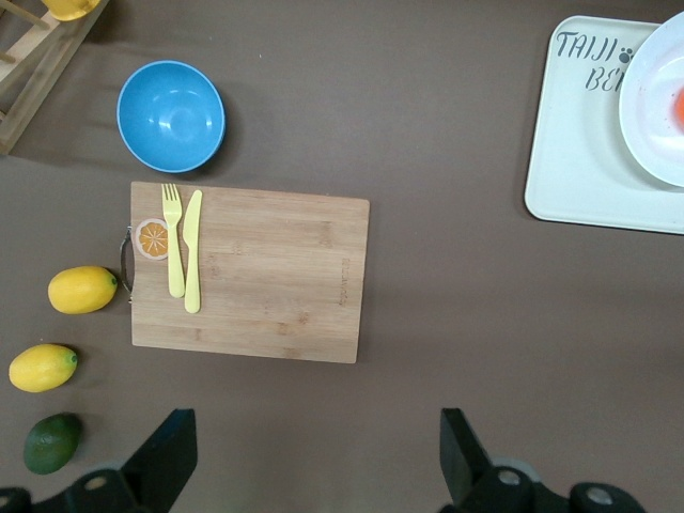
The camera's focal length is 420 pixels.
**Question:** Which is physically smaller: the dark green fruit near 53,438, or the blue bowl near 169,109?
**Answer:** dark green fruit

**Question:** Is the orange near 151,239 under 4.3 inches wide? Return a boolean.
**Answer:** True

**Question:** Moving the plate near 652,125 horizontally to reach the orange near 151,239: right or left?
**Answer:** left

